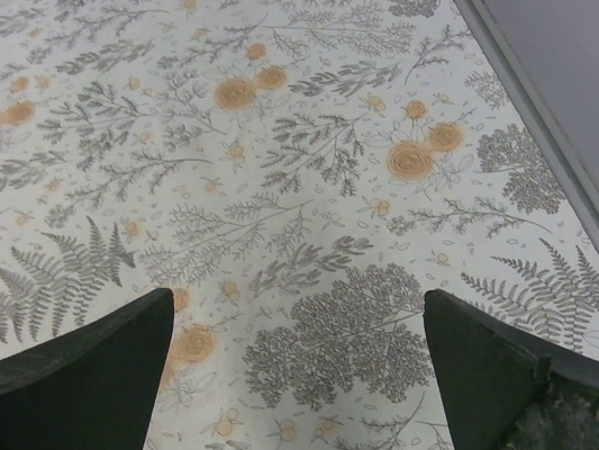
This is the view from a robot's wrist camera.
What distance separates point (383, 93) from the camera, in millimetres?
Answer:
426
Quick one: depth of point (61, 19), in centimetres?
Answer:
50.2
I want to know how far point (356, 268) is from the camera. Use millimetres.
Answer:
361
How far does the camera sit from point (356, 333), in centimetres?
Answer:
34.0
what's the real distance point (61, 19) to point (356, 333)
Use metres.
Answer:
0.473
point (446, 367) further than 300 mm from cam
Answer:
No
